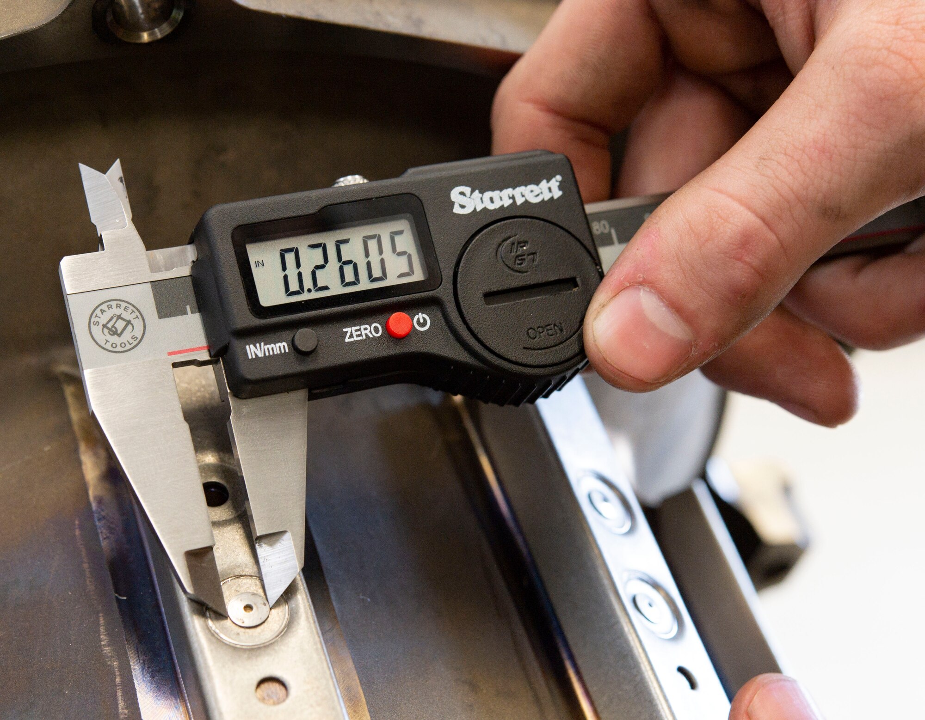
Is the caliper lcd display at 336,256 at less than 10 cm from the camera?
nope
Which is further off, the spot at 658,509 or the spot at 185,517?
Of the spot at 658,509 and the spot at 185,517, the more remote from the camera is the spot at 658,509.
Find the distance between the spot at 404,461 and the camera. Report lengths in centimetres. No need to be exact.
The camera is separated from the spot at 404,461 by 27 cm.
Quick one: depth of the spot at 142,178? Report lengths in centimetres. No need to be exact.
Seen from the camera, the spot at 142,178 lies at a depth of 27 cm.
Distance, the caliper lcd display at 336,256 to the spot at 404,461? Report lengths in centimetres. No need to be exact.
Measured in 3D, the distance from the caliper lcd display at 336,256 to the spot at 404,461 is 6 cm.
